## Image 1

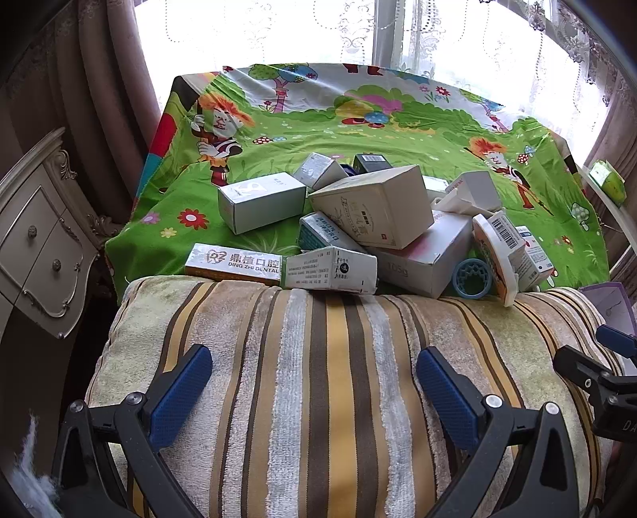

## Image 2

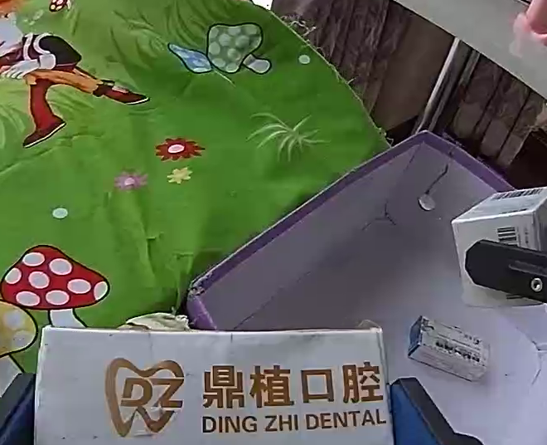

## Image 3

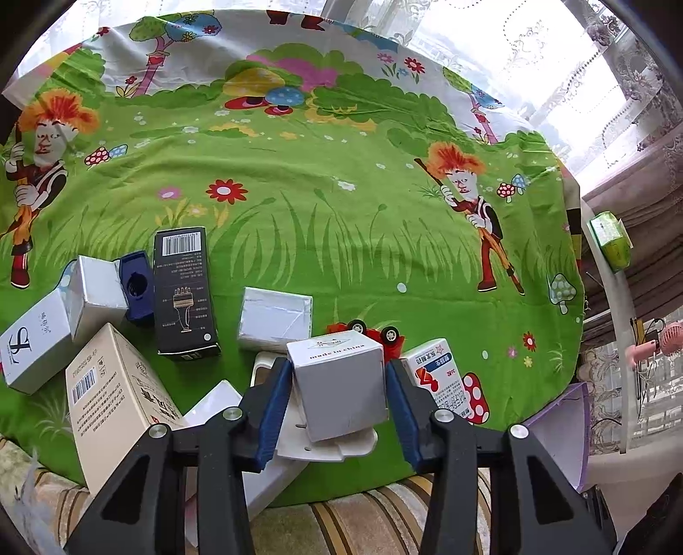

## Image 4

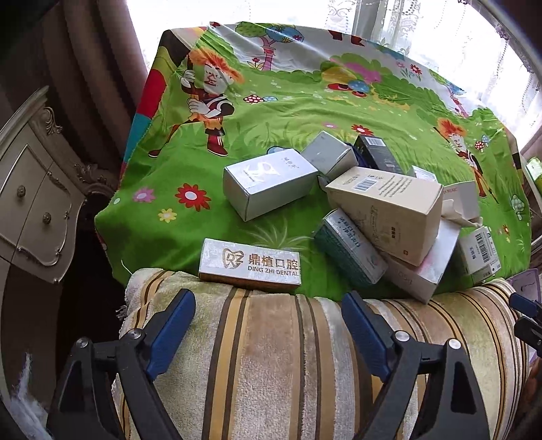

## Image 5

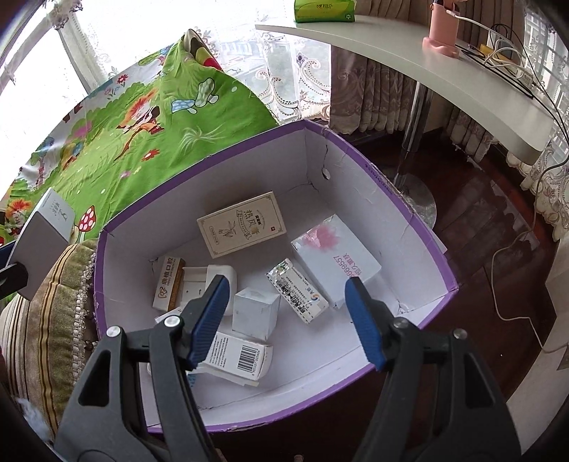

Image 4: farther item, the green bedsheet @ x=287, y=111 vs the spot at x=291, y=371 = the green bedsheet @ x=287, y=111
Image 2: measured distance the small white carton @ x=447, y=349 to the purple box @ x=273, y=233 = 194 mm
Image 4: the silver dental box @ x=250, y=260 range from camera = 159 mm
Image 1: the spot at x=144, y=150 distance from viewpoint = 451 mm
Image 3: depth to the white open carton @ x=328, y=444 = 112 mm
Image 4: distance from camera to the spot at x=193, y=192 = 196 mm
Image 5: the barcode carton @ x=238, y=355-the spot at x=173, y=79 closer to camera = the barcode carton @ x=238, y=355
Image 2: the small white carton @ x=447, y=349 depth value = 413 mm
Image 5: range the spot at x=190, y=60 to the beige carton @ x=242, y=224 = 331 mm
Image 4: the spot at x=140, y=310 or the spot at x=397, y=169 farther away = the spot at x=397, y=169
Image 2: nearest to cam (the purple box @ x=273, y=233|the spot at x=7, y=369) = the spot at x=7, y=369
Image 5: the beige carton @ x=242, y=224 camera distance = 248 mm
